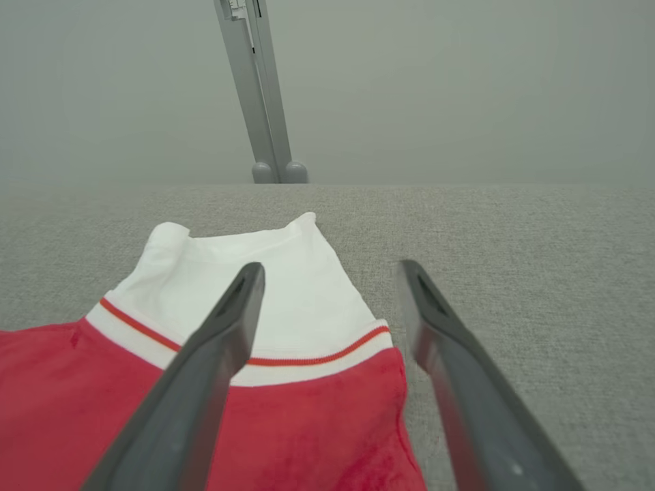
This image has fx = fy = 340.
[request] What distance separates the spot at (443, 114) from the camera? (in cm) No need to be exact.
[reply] Maybe 52 centimetres.
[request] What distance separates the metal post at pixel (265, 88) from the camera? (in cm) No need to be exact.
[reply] Maybe 54 centimetres.
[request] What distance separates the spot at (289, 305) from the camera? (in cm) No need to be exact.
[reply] Maybe 19 centimetres.
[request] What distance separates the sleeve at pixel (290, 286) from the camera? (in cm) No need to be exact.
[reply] Maybe 20 centimetres.
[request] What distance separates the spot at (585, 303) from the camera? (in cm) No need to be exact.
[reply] Maybe 18 centimetres.
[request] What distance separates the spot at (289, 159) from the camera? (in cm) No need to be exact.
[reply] Maybe 62 centimetres.
